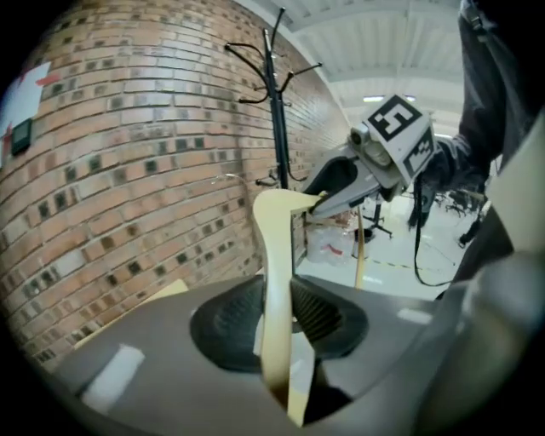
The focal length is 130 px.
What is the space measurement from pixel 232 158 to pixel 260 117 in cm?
32.9

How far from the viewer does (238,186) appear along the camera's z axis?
621mm

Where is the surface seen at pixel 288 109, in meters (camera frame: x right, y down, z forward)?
(0.102, -0.830, 0.838)

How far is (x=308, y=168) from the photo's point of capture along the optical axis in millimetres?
1273

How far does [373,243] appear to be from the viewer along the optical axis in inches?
59.39

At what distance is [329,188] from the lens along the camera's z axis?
0.713 feet

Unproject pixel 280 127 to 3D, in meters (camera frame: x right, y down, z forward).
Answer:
(0.019, -0.315, 0.408)

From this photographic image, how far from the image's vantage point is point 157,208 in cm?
35.0

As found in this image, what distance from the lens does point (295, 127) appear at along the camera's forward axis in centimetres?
95.4

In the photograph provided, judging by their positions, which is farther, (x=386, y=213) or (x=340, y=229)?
(x=386, y=213)

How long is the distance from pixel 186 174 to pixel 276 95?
438mm

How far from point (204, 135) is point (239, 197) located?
1.069ft

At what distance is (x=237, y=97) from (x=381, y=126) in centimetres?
69.7

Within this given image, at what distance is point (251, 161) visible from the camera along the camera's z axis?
66.3cm

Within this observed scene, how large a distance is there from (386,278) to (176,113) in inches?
79.06

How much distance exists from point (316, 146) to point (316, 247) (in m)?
1.168

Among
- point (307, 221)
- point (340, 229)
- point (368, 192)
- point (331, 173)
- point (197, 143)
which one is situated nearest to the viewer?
point (368, 192)

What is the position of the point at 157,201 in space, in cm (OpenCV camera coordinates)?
(-40.1, -4.6, 34.5)

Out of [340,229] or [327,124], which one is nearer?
[340,229]

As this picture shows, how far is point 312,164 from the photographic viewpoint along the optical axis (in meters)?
1.357

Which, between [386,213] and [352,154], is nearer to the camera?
[352,154]

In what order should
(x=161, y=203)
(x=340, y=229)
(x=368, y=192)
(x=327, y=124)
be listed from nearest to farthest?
(x=368, y=192)
(x=161, y=203)
(x=340, y=229)
(x=327, y=124)

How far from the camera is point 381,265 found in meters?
1.191
